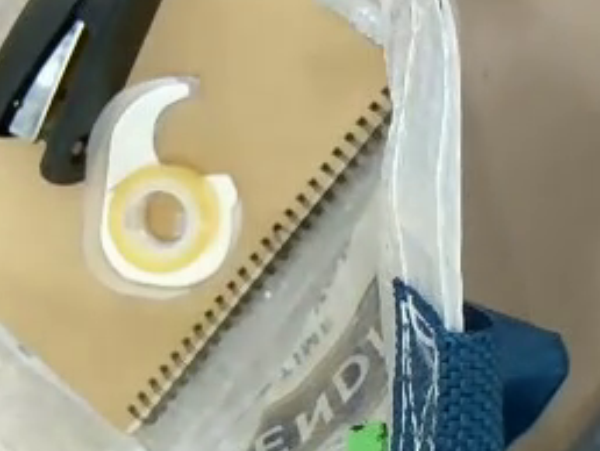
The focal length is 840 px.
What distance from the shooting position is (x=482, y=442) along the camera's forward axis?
0.10m

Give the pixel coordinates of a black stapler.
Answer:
(68, 26)

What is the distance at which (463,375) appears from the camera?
0.330ft

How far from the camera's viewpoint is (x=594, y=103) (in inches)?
14.33

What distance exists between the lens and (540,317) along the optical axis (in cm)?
37.9

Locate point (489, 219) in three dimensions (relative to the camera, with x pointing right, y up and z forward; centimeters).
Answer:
(8.6, 0.3, 37.6)

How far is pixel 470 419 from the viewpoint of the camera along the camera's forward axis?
0.10m

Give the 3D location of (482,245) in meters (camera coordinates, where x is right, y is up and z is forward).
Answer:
(0.083, -0.008, 0.378)

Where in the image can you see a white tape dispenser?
(161, 191)

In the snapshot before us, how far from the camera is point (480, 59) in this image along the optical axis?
0.37m

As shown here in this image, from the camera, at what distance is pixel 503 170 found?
1.223ft

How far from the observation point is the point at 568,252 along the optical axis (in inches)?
14.72
